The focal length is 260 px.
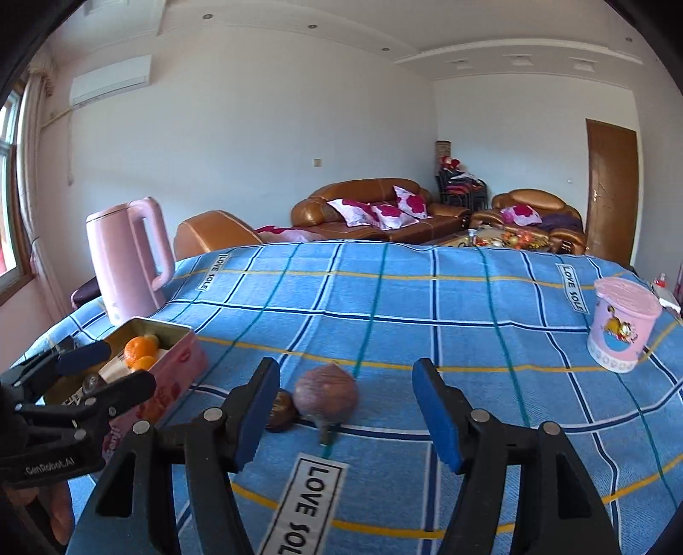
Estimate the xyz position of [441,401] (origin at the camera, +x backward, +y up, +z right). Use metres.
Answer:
(-0.085, -0.039, 0.035)

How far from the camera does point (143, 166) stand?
1522mm

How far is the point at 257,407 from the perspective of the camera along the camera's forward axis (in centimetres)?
8.6

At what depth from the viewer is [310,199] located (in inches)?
99.42

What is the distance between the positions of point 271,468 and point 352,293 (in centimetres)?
25.0

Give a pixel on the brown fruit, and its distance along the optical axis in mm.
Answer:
[282, 410], 186 mm

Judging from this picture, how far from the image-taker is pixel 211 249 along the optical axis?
107.7cm

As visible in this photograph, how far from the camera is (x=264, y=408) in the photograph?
93mm

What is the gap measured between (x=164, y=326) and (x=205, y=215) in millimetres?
1196

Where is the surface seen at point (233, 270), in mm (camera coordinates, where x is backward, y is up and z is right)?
(-442, 42, -201)

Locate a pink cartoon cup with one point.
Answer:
(621, 325)

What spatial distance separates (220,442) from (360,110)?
140.16 inches

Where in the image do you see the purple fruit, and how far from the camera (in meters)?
(327, 393), 0.173 meters

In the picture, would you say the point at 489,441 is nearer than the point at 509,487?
Yes

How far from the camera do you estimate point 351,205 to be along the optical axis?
232.5cm

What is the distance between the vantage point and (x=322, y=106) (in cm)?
239.4

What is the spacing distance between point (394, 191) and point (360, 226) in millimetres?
1110

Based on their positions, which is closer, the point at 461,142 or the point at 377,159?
the point at 377,159

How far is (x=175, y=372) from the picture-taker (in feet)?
0.705

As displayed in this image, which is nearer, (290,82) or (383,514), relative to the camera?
(383,514)
